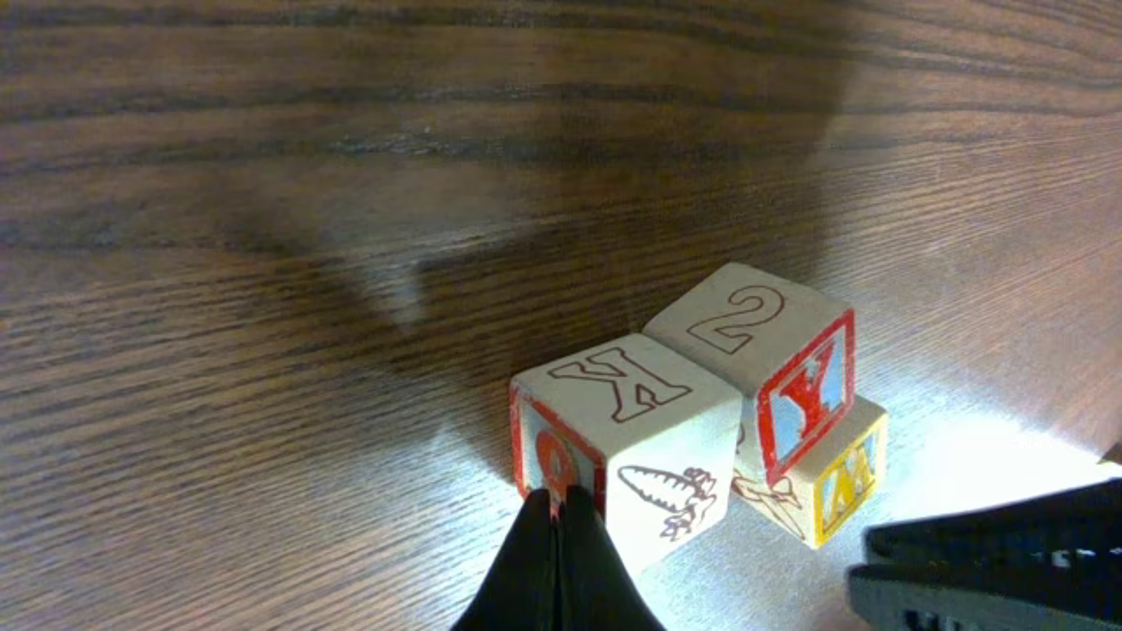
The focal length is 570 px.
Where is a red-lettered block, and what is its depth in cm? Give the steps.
Location: (754, 325)
Endpoints: (711, 275), (827, 431)
Apparent size = sqrt((827 - 711)**2 + (431 - 275)**2) = 194 px
Real size ~ 4.1 cm
Distance from the camera = focal length * real size / apparent size = 570 * 4.1 / 194 = 12.0 cm
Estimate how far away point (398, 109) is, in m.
0.079
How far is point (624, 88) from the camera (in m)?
0.099
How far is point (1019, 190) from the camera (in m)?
0.216
